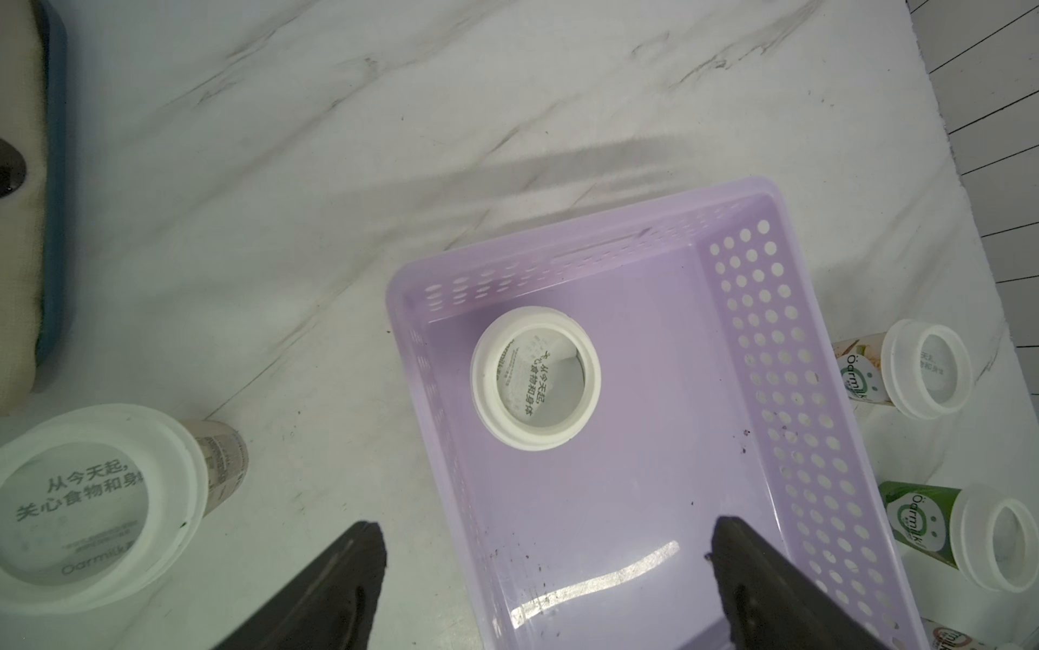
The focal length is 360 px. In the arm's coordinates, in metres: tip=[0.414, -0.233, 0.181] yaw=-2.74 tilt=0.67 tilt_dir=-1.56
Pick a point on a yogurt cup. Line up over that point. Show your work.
Yogurt cup: pixel (113, 477)
Going straight down, the gripper lands at: (468, 440)
Gap right in the image ≈ -0.149 m
Gap up in the image ≈ 0.001 m
Image right, in the arm's axes = (cos(yaw), sin(yaw)) = (cos(-2.74), sin(-2.74)) = (-0.920, -0.391)
Image up, in the arm's axes = (-sin(yaw), cos(yaw)) = (0.391, -0.920)
Move = gap right · image right + gap up · image up = -0.149 · (-0.920, -0.391) + 0.001 · (0.391, -0.920) = (0.137, 0.057) m
Target = tip + move = (0.414, -0.233) + (0.137, 0.057) = (0.551, -0.176) m
Length of the move = √(0.137² + 0.057²) = 0.148 m
Lined up before moving (within 0.02 m)? 0.148 ≥ 0.02, so no
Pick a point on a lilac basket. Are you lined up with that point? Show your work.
Lilac basket: pixel (723, 429)
Going straight down, the gripper lands at: (468, 440)
Gap right in the image ≈ 0.208 m
Gap up in the image ≈ -0.001 m
Image right, in the arm's axes = (cos(yaw), sin(yaw)) = (cos(-2.74), sin(-2.74)) = (-0.920, -0.391)
Image up, in the arm's axes = (-sin(yaw), cos(yaw)) = (0.391, -0.920)
Move = gap right · image right + gap up · image up = 0.208 · (-0.920, -0.391) + (-0.001) · (0.391, -0.920) = (-0.192, -0.080) m
Target = tip + move = (0.414, -0.233) + (-0.192, -0.080) = (0.222, -0.313) m
Length of the move = √((-0.192)² + (-0.080)²) = 0.208 m
Lined up (within 0.02 m)? 0.208 ≥ 0.02, so no
